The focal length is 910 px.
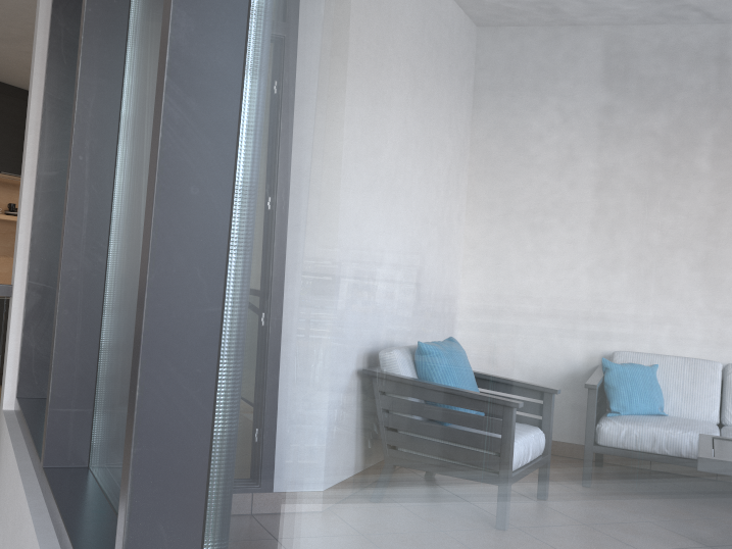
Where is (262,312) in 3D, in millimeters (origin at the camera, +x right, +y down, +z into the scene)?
(-141, 52, 1240)

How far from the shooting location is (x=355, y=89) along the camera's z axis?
1.01 m

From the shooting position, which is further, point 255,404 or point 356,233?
point 255,404

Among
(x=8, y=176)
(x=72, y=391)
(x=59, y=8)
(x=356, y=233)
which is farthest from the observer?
(x=8, y=176)

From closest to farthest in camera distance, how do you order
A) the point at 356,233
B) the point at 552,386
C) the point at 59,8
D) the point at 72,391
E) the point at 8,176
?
the point at 552,386, the point at 356,233, the point at 72,391, the point at 59,8, the point at 8,176

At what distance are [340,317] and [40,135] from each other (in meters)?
2.97

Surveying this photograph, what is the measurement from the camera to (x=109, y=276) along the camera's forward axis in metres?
2.49

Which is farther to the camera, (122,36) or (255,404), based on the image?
(122,36)

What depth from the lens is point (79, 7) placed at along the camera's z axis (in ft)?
12.0

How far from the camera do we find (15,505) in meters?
2.66

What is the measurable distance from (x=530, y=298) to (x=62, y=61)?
3371 millimetres

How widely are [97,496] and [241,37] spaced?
1320 millimetres

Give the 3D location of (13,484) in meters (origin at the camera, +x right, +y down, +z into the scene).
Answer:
(-1.09, 0.65, 2.80)

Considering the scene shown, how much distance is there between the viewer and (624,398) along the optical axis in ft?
1.87

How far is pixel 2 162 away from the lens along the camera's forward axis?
7939 mm

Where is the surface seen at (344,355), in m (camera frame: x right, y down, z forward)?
(-0.02, 0.09, 0.97)

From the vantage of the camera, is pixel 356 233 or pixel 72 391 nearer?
pixel 356 233

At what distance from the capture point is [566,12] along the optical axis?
66 cm

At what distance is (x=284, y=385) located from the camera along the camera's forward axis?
1139 mm

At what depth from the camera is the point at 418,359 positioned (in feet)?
2.70

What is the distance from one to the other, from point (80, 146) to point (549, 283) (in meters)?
2.09

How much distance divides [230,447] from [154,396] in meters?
0.15

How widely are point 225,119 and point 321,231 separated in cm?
42
